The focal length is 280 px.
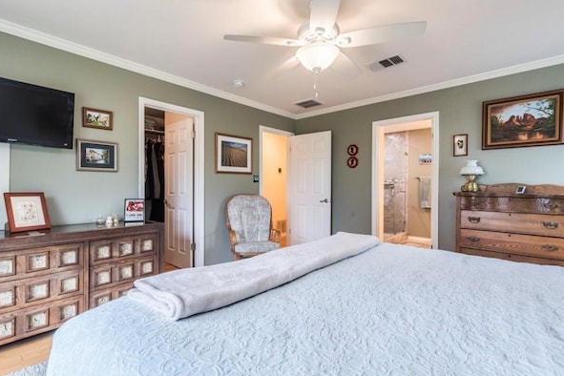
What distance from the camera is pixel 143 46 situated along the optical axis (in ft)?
8.33

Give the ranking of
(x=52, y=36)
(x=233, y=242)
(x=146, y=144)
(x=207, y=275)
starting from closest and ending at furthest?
(x=207, y=275), (x=52, y=36), (x=233, y=242), (x=146, y=144)

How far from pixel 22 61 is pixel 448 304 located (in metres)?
3.38

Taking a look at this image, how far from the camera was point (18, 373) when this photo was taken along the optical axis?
169 centimetres

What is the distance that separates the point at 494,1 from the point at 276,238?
10.0 ft

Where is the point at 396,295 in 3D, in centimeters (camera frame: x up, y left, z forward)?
(-43, -46, 111)

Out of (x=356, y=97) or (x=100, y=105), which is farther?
(x=356, y=97)

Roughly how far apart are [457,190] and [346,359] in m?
3.30

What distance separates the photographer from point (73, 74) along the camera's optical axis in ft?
8.33

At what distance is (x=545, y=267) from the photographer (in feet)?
4.97

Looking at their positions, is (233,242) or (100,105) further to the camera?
(233,242)

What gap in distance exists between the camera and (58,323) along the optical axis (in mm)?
2084

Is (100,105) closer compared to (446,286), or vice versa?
(446,286)

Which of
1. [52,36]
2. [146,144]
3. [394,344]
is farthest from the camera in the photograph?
[146,144]

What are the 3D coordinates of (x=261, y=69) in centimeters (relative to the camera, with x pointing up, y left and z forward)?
(128, 22, 298)

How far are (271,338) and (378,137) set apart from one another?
12.2ft

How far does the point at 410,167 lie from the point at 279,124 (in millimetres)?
3167

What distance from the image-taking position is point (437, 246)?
3.46 m

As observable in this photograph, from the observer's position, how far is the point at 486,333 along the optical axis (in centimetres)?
83

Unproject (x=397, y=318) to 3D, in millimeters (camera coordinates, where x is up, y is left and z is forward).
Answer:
(-433, -384, 918)

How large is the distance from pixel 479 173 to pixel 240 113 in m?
3.11

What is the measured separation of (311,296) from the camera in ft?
3.62

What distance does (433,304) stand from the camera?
102 centimetres
